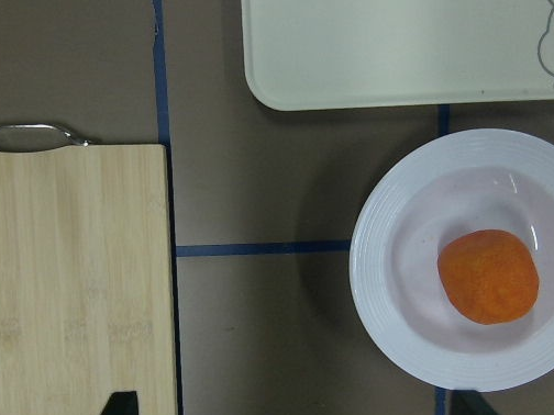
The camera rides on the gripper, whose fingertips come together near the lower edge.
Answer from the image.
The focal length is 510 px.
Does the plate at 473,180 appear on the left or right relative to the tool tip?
Right.
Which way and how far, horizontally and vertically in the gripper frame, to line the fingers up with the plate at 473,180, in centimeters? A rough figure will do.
Right by 17 centimeters and up by 6 centimeters.
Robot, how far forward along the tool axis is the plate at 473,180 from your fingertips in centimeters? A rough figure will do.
28 centimeters.
